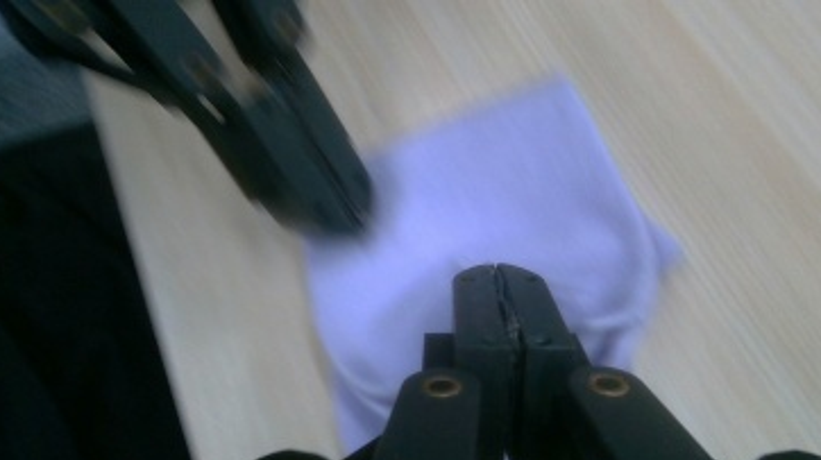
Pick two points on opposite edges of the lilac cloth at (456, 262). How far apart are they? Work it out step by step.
Real size ≈ 9.6 cm
Edges: (314, 306), (637, 208)
Apparent size = √((637 − 314)² + (306 − 208)²) = 338 px
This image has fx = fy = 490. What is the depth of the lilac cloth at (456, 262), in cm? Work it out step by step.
Depth = focal length × real size / apparent size = 490 × 9.6 / 338 = 13.9 cm
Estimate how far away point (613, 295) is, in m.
0.127
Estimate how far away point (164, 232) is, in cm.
14.7
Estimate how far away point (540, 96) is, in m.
0.160
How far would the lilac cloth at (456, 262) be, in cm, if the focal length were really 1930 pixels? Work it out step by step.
Depth = focal length × real size / apparent size = 1930 × 9.6 / 338 = 54.8 cm
